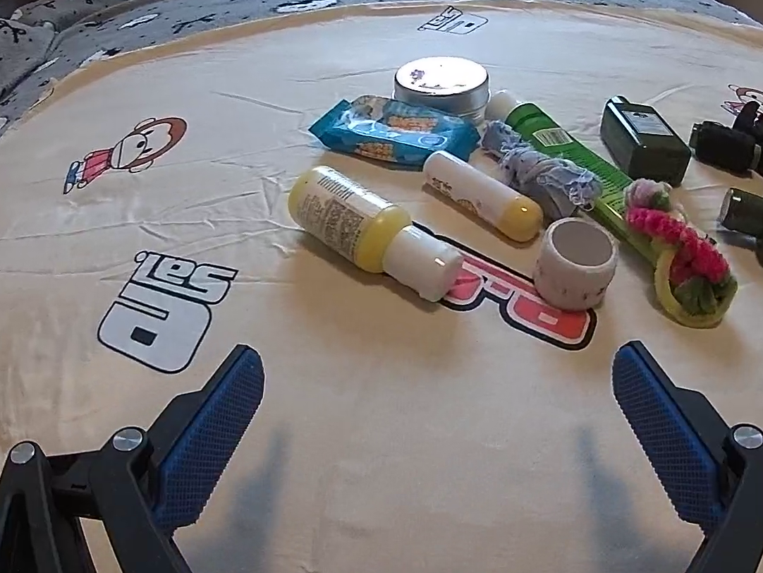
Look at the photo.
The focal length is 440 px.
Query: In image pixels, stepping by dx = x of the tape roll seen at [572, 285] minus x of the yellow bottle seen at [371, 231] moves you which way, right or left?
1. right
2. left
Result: 1
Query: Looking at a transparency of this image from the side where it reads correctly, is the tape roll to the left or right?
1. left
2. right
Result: 2
